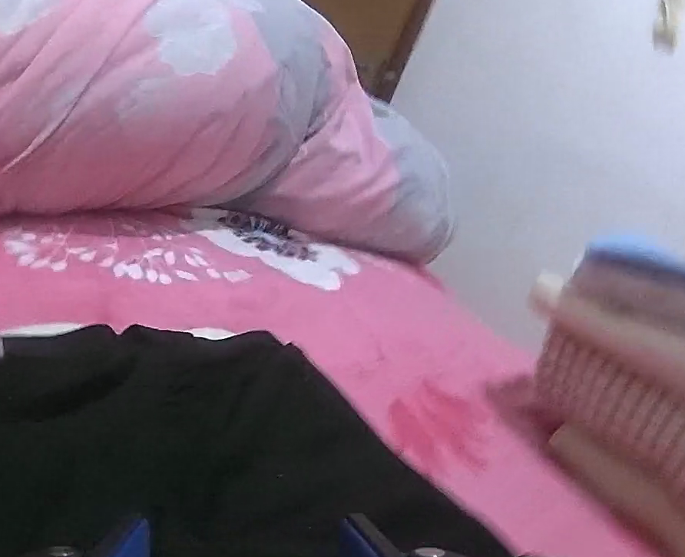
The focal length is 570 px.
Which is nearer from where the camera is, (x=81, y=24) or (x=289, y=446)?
(x=289, y=446)

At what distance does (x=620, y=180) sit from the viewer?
1349mm

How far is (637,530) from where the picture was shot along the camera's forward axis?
0.355 metres

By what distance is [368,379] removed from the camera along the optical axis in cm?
37.5

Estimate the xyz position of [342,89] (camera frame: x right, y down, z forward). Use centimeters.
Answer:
(0.6, -22.0, 64.3)

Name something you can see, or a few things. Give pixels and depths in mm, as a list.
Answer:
- black garment (103, 435): 189 mm
- pink flowered bedsheet (319, 319): 433 mm

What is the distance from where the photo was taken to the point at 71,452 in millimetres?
173

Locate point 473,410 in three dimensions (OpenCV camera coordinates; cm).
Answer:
(9.9, 9.4, 41.1)

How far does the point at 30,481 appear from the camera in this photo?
15.2 cm

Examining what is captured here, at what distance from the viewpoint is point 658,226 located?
126.8cm

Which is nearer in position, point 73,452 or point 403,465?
point 73,452

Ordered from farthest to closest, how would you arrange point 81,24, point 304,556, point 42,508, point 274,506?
point 81,24, point 274,506, point 304,556, point 42,508

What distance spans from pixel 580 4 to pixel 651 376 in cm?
147.5

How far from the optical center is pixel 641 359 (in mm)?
372

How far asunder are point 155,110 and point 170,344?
20.0cm

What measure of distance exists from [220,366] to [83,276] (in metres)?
0.118

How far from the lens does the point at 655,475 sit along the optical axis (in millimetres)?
373

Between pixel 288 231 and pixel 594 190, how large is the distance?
104.6cm
